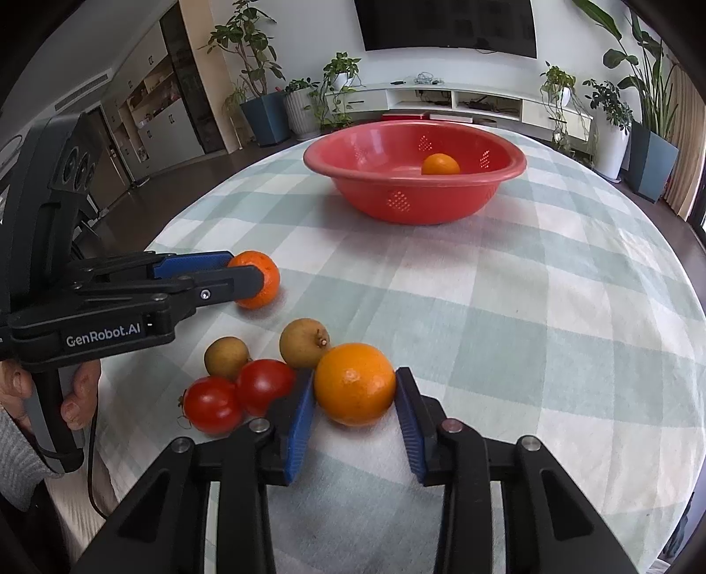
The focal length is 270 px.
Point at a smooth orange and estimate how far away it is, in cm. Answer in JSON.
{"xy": [354, 384], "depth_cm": 10.2}
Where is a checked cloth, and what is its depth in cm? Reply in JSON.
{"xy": [529, 308], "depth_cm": 14.4}
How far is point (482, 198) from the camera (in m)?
0.175
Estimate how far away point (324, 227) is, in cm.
23.3
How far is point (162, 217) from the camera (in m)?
1.795
